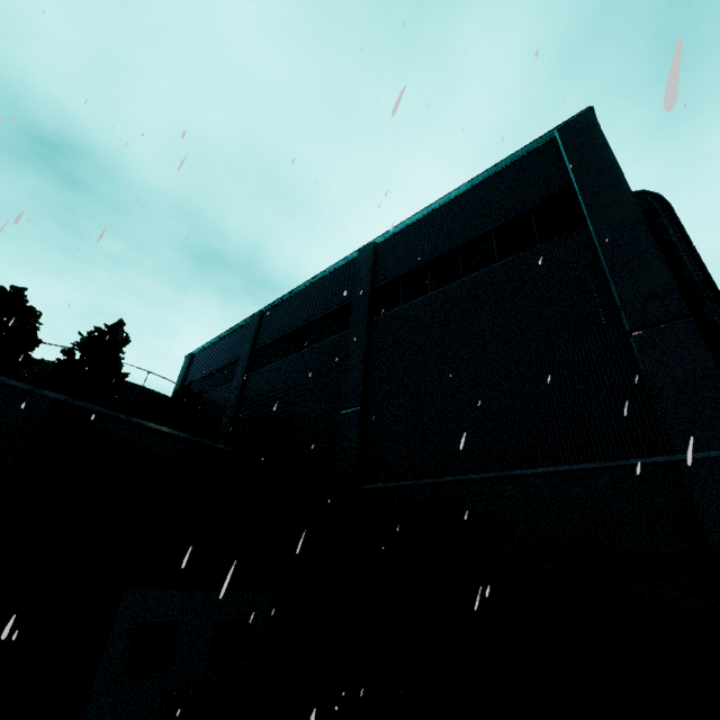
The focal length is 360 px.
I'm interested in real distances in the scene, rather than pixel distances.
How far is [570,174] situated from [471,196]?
3.31 meters

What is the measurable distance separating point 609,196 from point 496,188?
384cm

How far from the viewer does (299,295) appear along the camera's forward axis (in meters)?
18.0

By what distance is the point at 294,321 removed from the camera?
17203 millimetres

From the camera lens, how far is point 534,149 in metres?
11.4

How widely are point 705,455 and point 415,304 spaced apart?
803cm

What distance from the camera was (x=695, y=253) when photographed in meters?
11.1

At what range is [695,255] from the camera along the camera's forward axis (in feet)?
36.2

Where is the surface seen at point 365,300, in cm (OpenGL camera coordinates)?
(19, 224, -1366)

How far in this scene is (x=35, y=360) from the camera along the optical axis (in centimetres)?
1602

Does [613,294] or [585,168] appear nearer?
[613,294]

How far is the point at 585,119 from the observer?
33.8 feet

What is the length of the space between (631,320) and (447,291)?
5063mm

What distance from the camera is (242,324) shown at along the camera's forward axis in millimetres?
21172

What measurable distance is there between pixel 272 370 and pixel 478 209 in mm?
10661

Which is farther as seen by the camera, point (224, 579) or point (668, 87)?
point (224, 579)

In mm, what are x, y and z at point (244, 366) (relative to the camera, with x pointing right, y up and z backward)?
(-5821, -312, -18172)

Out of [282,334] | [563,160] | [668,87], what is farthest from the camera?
[282,334]

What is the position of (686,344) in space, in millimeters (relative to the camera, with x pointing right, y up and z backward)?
(5851, 272, -6445)

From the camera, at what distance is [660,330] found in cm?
681

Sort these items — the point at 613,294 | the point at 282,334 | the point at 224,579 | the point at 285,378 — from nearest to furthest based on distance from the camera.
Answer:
1. the point at 224,579
2. the point at 613,294
3. the point at 285,378
4. the point at 282,334

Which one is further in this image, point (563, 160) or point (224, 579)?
point (563, 160)

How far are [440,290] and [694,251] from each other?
7.87 m
